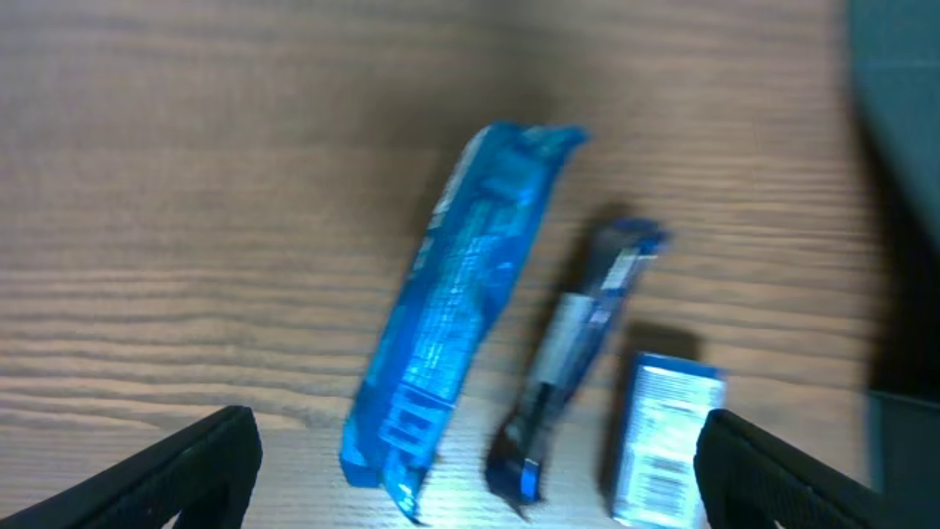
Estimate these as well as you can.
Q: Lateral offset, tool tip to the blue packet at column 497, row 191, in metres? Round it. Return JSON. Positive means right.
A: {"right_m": 0.01}
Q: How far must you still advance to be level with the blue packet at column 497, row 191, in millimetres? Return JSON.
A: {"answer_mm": 126}
